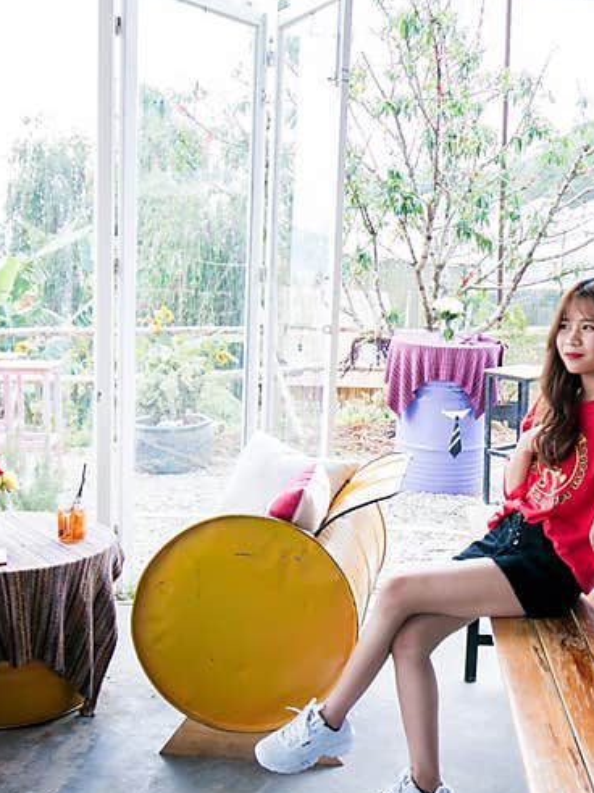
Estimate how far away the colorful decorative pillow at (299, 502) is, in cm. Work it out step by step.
Edges: (321, 462), (295, 526)
Real size ≈ 18.3 cm
Size in the image = √((321 − 295)² + (526 − 462)²) = 69 px
Focal length ≈ 1220 px
Distance from the camera = focal length × real size / size in the image = 1220 × 18.3 / 69 = 323.6 cm
